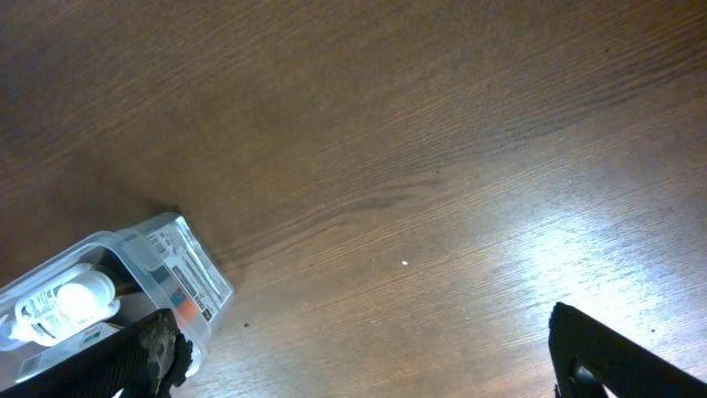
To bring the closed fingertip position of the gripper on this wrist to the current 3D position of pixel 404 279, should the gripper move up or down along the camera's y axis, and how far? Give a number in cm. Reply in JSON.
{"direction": "down", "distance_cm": 4.5}

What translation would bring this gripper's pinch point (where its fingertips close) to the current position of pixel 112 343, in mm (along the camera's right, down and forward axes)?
(-48, -5, -23)

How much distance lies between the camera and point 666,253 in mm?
320

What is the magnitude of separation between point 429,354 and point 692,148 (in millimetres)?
296

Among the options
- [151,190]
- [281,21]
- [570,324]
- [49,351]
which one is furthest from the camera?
[49,351]

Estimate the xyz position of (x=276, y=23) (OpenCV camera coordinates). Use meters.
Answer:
(-0.061, -0.145, 0.297)

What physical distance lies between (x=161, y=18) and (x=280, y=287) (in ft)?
0.882

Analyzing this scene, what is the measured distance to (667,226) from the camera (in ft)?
1.026

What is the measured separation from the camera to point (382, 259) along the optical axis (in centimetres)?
34.6

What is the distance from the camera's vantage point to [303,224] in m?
0.344

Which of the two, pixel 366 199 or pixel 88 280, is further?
pixel 366 199

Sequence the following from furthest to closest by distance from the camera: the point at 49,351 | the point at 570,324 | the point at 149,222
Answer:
the point at 49,351, the point at 149,222, the point at 570,324

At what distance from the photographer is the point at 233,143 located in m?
0.329

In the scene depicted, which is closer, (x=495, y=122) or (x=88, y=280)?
(x=88, y=280)

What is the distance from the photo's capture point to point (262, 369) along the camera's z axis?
0.396 metres

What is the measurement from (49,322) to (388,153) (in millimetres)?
382

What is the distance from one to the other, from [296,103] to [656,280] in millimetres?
366

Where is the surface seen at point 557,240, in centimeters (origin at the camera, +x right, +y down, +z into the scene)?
(18.9, 3.9, 32.6)

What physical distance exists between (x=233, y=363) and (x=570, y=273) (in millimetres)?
361

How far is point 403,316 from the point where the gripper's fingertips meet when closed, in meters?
0.285

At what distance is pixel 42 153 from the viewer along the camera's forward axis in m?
0.349

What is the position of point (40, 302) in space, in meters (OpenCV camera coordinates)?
(-0.313, 0.106, 0.359)

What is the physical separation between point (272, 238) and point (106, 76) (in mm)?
210

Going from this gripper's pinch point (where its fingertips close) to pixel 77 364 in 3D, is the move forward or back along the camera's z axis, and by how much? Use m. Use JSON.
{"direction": "back", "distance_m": 0.030}

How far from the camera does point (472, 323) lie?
0.357m

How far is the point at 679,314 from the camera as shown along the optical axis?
334 mm
